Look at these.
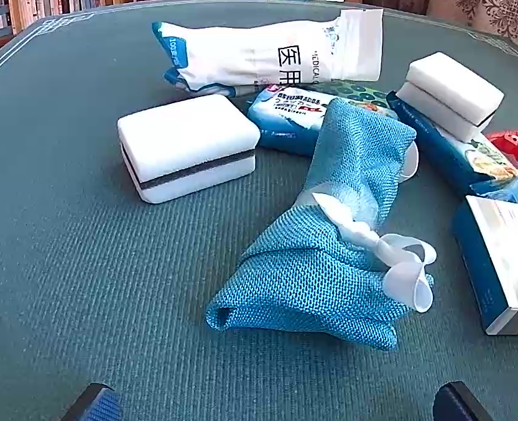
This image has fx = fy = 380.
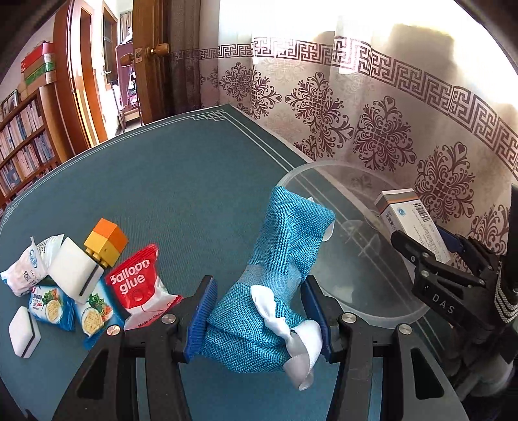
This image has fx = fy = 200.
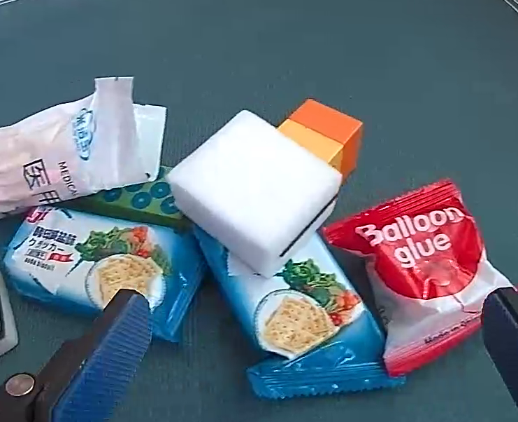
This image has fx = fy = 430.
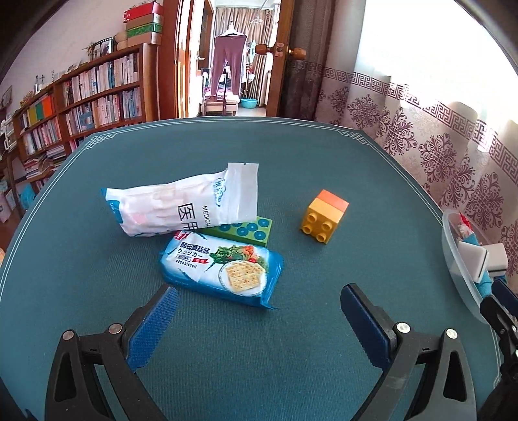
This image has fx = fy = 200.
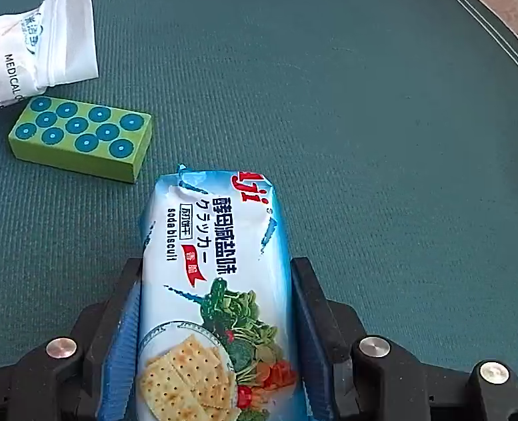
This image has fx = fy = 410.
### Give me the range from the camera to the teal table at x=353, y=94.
It's roughly 22.8 cm from the lens.

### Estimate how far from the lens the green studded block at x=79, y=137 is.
Estimated at 15.8 cm.

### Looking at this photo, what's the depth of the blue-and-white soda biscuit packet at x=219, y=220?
The blue-and-white soda biscuit packet at x=219, y=220 sits about 11.5 cm away.

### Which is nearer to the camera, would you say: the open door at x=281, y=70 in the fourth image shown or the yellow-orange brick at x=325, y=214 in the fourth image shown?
The yellow-orange brick is closer.

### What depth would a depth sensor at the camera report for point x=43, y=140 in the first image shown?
22.2 cm, roughly.

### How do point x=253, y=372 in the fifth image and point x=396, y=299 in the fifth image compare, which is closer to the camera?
It looks like point x=253, y=372 in the fifth image is nearer.

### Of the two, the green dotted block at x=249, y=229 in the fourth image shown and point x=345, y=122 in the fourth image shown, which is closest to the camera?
The green dotted block at x=249, y=229 in the fourth image shown is nearer the lens.

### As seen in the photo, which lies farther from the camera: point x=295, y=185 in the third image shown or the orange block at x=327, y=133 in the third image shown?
The orange block at x=327, y=133 in the third image shown sits farther back.

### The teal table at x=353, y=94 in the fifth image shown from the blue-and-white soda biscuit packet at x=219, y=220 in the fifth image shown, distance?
approx 14.8 cm

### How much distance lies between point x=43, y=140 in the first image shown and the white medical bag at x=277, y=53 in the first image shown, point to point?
Roughly 15.7 cm in a straight line.

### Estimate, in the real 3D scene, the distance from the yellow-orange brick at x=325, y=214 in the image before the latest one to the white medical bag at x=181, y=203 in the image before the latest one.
I get 12.3 cm.

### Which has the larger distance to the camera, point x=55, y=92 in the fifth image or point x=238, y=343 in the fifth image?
It would be point x=55, y=92 in the fifth image.

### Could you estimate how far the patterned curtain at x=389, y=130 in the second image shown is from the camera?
Approximately 24.8 cm.

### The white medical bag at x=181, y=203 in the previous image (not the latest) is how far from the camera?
Maybe 14.1 cm.

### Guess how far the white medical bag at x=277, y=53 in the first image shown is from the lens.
The camera is 21.0 cm from the white medical bag at x=277, y=53 in the first image shown.

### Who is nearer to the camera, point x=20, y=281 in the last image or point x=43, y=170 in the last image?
Looks like point x=20, y=281 in the last image.

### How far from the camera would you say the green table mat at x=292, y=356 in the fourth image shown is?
11.8 cm.

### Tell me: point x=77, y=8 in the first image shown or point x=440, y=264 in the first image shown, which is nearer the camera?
Should be point x=440, y=264 in the first image shown.

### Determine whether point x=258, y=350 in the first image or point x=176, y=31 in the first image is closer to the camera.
Point x=258, y=350 in the first image, it seems.

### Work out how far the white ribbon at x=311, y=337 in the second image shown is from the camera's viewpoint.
Roughly 7.2 cm from the viewpoint.

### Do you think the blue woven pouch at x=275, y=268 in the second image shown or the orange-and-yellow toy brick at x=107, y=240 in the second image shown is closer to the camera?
That would be the blue woven pouch.

